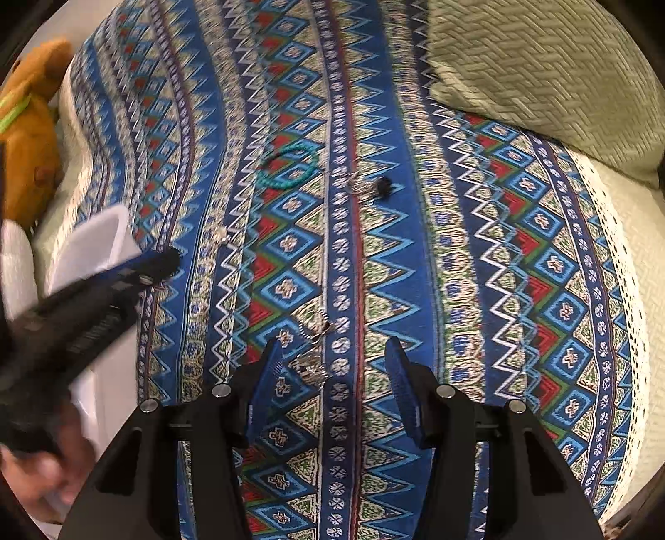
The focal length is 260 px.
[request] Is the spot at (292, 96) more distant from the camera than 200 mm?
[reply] Yes.
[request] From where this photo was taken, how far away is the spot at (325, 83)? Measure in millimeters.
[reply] 238 mm.
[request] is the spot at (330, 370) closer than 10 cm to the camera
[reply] No.
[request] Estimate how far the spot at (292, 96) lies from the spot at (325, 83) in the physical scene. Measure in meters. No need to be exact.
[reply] 0.04 m.
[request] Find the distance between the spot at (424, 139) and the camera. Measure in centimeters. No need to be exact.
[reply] 21 cm.
